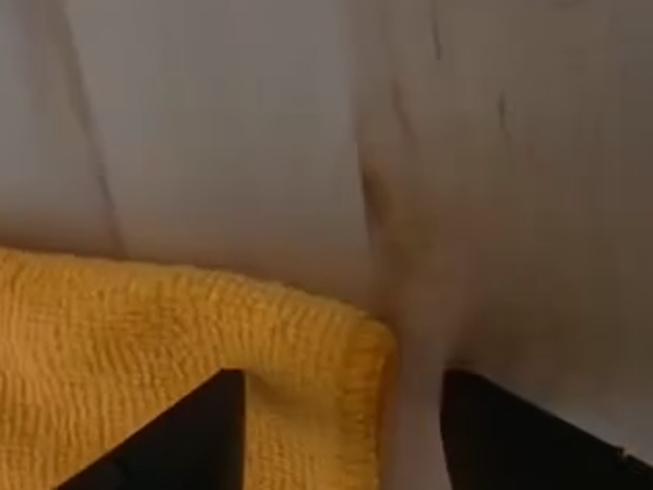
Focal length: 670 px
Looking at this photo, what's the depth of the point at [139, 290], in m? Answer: 0.118m
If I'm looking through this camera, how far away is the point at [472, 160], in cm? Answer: 10.2cm
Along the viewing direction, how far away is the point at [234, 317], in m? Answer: 0.114m
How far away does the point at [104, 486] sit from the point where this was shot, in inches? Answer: 2.5in
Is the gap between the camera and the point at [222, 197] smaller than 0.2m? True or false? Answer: true
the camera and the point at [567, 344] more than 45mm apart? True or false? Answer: true
